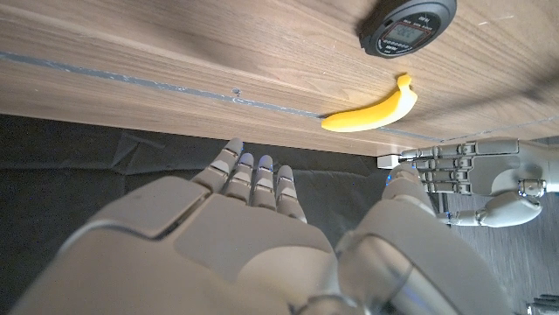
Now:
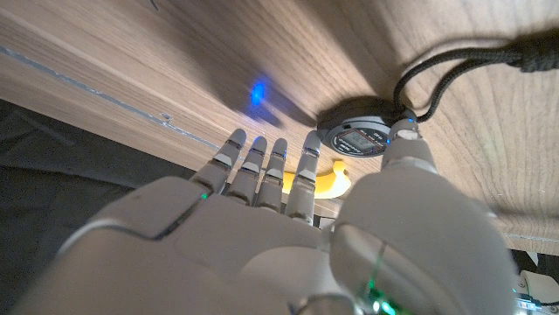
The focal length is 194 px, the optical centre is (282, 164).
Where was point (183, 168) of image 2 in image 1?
[245, 143]
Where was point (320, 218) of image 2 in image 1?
[377, 158]
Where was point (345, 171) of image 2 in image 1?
[410, 87]
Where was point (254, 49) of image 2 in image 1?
out of view
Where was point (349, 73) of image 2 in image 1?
out of view
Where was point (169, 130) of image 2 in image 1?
[236, 106]
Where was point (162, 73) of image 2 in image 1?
[238, 45]
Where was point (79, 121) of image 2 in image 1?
[165, 125]
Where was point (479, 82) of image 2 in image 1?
out of view
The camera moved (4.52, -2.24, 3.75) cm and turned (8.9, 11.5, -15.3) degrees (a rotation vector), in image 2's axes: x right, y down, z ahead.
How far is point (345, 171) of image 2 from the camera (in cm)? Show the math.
Same point in image 1: (410, 87)
Lens distortion: small, but non-square pixels can throw off triangulation
Estimated depth ≈ 28.5 cm
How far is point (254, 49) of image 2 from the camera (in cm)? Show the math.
Same point in image 1: out of view, so can't triangulate
Estimated depth ≈ 12.5 cm
